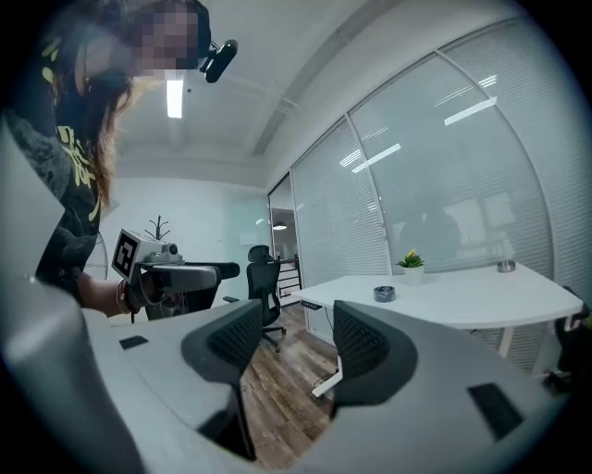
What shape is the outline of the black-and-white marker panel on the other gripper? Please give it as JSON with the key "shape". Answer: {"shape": "square"}
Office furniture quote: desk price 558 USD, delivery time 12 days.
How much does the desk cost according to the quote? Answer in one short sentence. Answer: The desk costs 558 USD.
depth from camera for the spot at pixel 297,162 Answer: About 1.85 m.
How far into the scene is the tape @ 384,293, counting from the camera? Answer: About 0.46 m.
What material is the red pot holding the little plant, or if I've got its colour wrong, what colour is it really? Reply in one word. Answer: White
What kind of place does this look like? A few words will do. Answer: An office with glass partitions
